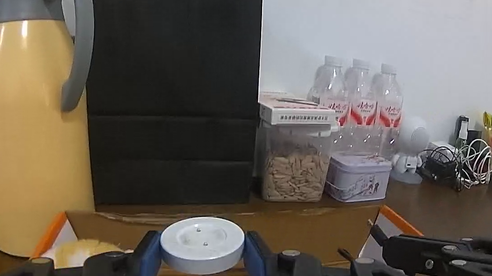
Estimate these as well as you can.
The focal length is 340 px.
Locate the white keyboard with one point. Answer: No white keyboard in view, so I can't say.
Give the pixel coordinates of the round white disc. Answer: column 202, row 246
